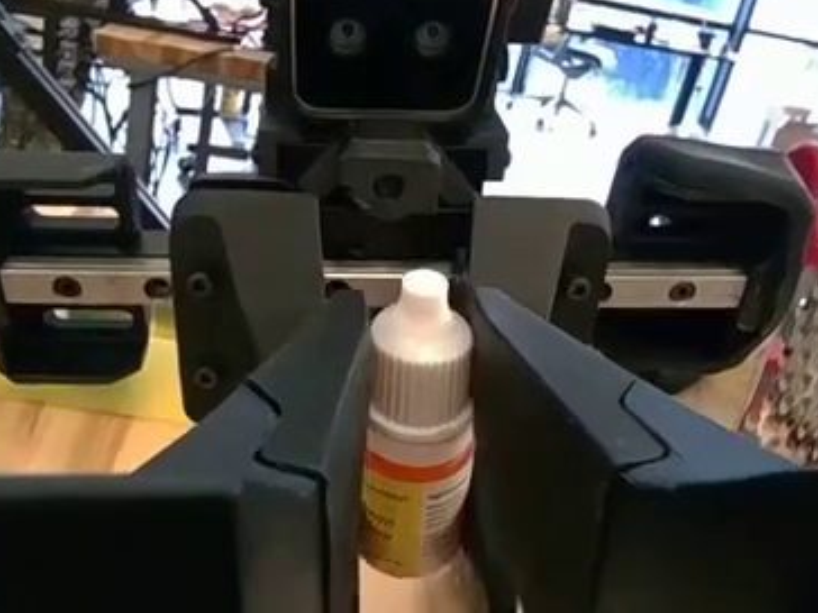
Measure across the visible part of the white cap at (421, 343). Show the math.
Real span ≈ 2.2 cm
Edges: (421, 270), (421, 436)
Apparent span = 436 - 270 = 166 px
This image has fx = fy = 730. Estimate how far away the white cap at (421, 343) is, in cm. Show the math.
Distance from the camera = focal length · real span / apparent span = 730 · 2.2 / 166 = 9.7 cm
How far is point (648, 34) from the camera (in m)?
4.234
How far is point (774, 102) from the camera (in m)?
4.200
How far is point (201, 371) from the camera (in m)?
0.151
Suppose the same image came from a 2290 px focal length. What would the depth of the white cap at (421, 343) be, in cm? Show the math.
Distance from the camera = focal length · real span / apparent span = 2290 · 2.2 / 166 = 30.3 cm
